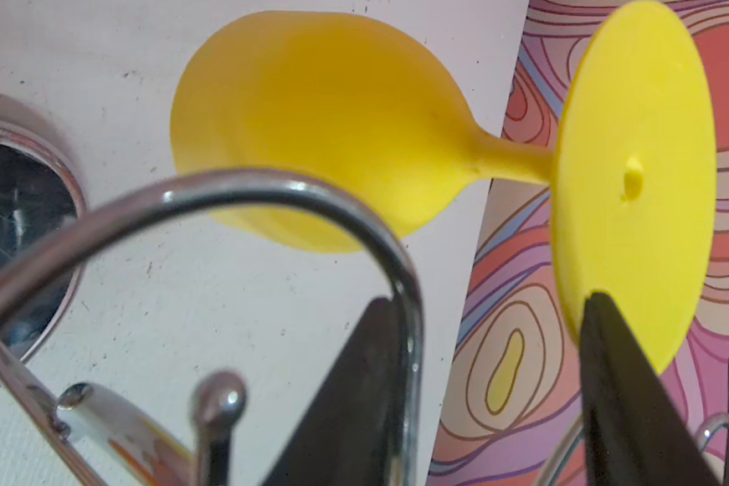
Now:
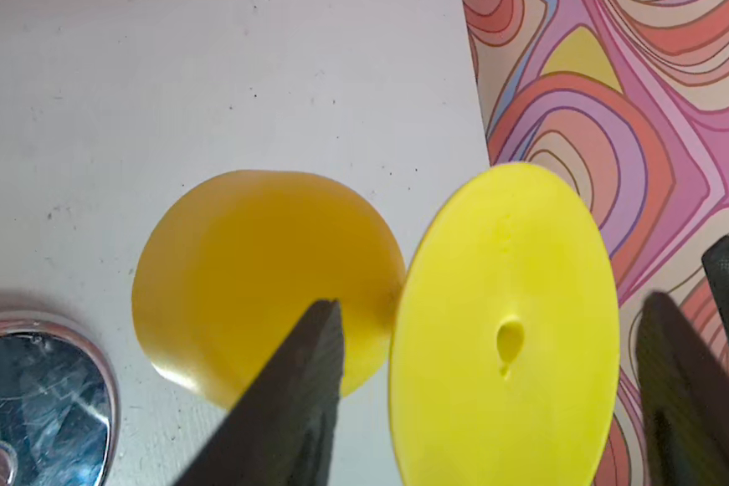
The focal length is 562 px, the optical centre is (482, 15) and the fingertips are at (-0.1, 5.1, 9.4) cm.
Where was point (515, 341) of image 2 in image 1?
[636, 188]
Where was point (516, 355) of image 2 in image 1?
[634, 198]
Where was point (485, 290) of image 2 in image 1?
[626, 130]
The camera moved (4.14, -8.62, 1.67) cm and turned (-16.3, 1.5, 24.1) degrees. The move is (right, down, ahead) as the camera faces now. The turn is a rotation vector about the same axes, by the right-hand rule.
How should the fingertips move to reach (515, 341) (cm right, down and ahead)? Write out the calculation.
Same point in image 1: (636, 188)
Lens distortion: small
Corrected for the turn = (636, 188) rotated by (16.3, -1.5, -24.1) degrees = (639, -44)
Parallax in y = -44 - 341 = -385 px
Pixels from centre = -44 - 15 = -59 px
Depth = (focal length * move down - pixels from centre * move ahead) / parallax = (562 * (-8.62) - (-59) * 1.67) / (-385) = (-4844.44 - (-98.53)) / (-385) = -4745.91 / (-385) = 12.3 cm
Right of the camera: about 0.7 cm
Down from the camera: about 6.7 cm
From the fingertips = (right, down, depth) - fingertips = (0.7, 6.7, 12.3) - (-0.1, 5.1, 9.4) = (0.8, 1.6, 2.9) cm
Between the fingers? no
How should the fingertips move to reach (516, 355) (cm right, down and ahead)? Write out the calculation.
Same point in image 1: (634, 198)
Lens distortion: small
Corrected for the turn = (634, 198) rotated by (16.3, -1.5, -24.1) degrees = (640, -35)
Parallax in y = -35 - 355 = -390 px
Pixels from centre = -35 - 15 = -50 px
Depth = (focal length * move down - pixels from centre * move ahead) / parallax = (562 * (-8.62) - (-50) * 1.67) / (-390) = (-4844.44 - (-83.5)) / (-390) = -4760.94 / (-390) = 12.2 cm
Right of the camera: about 0.8 cm
Down from the camera: about 6.9 cm
From the fingertips = (right, down, depth) - fingertips = (0.8, 6.9, 12.2) - (-0.1, 5.1, 9.4) = (0.9, 1.8, 2.8) cm
Between the fingers? no
